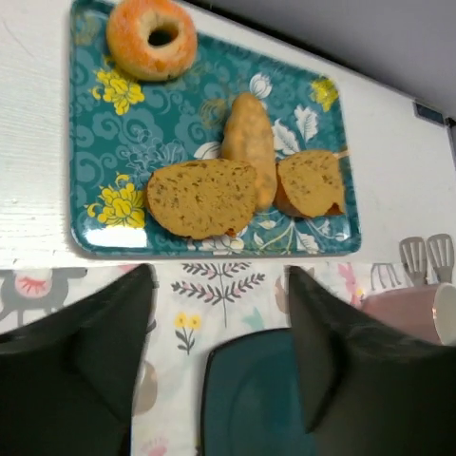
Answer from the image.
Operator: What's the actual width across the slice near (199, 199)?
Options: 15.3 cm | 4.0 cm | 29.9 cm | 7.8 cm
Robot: 7.8 cm
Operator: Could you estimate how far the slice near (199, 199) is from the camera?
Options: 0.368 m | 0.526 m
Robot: 0.368 m
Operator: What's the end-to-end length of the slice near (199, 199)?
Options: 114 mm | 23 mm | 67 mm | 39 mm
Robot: 114 mm
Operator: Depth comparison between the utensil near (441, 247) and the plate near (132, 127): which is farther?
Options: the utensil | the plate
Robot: the utensil
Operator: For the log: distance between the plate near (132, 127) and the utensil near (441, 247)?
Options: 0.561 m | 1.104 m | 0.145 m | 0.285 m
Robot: 0.561 m
